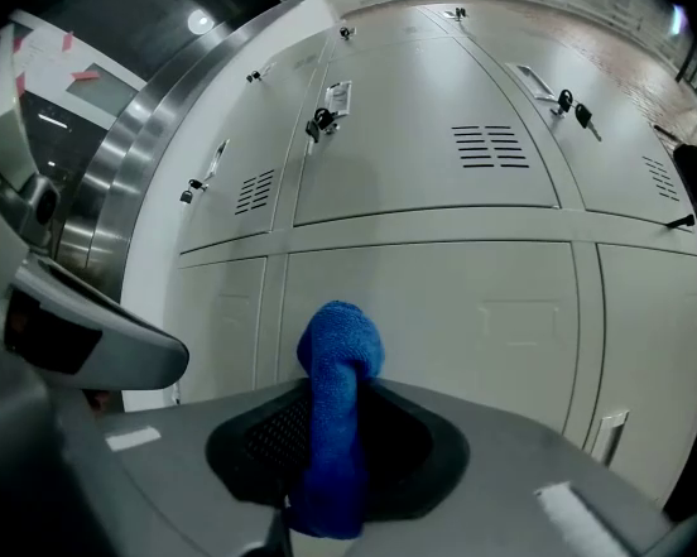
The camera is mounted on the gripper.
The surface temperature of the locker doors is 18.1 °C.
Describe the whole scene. A wide, curved view shows a bank of lockers with vents, and keys hanging from several of the locks. In the foreground, a gripper holds a piece of cloth. A strip of shiny metal and a dark area with a bright light are at the upper left.
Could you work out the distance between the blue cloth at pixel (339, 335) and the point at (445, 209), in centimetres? 13.4 cm
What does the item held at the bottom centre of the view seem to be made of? It seems to be made of soft, fuzzy towel-like fabric.
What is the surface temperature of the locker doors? 18.1 °C
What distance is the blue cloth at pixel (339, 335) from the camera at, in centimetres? 8.9 cm
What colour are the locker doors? The locker doors are pale grey.
